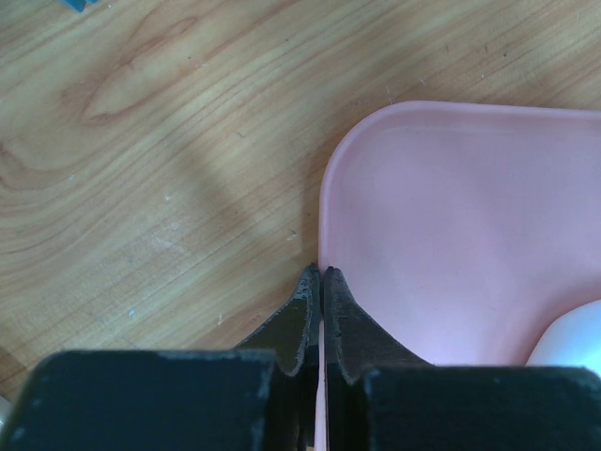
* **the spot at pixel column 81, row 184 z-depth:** 13.8 centimetres
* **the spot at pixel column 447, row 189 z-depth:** 15.7 centimetres
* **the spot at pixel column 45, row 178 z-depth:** 13.7 centimetres
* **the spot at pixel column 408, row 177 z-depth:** 15.3 centimetres
